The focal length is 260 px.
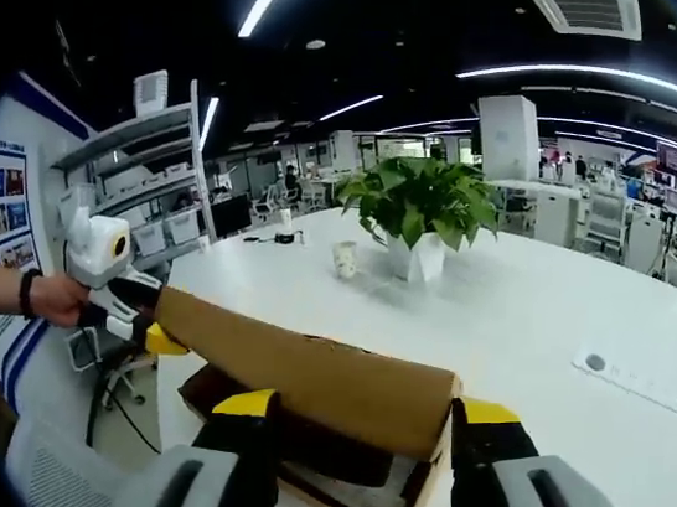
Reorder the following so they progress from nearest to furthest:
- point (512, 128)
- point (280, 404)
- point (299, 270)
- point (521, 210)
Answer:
point (280, 404)
point (299, 270)
point (521, 210)
point (512, 128)

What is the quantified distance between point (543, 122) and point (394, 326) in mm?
6879

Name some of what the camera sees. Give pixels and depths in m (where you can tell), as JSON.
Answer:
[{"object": "round table", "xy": [549, 316], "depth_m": 0.381}, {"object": "lid", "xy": [301, 372], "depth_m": 0.114}, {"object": "open box", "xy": [363, 502]}, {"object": "paper cup", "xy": [346, 258], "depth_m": 0.682}, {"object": "potted green plant", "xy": [423, 211], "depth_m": 0.519}]

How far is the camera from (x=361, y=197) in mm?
580

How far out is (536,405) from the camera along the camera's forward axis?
22.3cm

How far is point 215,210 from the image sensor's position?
2288mm

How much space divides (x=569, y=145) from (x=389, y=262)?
255.45 inches

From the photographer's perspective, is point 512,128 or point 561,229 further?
point 512,128

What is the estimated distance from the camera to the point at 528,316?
1.312 feet

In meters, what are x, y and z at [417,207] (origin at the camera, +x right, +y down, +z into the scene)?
(0.157, -0.095, 0.508)

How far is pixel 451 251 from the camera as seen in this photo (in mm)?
776

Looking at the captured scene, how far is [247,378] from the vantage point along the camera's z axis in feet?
0.412

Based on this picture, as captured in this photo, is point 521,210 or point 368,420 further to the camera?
point 521,210

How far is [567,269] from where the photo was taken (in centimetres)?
53.6

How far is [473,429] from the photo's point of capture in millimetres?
65

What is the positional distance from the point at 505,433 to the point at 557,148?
22.606ft

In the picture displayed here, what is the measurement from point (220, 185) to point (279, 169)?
4.943 feet

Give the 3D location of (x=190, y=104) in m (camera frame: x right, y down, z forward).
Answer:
(-1.126, -1.126, 1.494)
